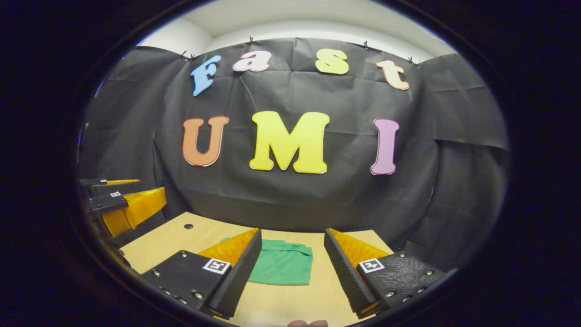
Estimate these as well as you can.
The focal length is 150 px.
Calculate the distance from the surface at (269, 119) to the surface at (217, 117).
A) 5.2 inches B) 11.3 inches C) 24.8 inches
B
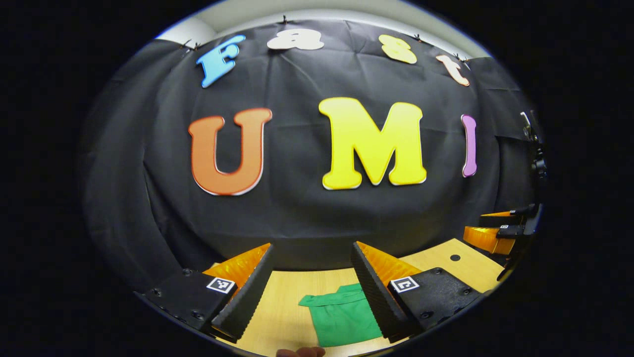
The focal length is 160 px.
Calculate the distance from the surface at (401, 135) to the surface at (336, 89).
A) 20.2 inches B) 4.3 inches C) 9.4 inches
C
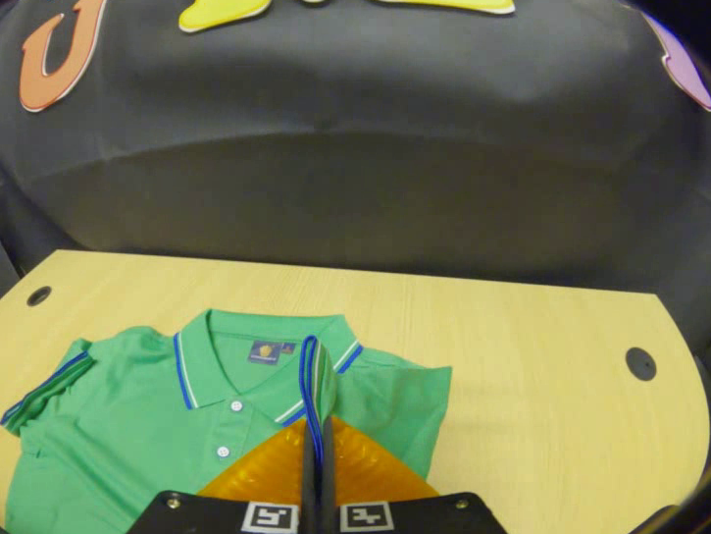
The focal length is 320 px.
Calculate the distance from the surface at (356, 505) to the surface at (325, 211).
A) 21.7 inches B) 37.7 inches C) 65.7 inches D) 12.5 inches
D
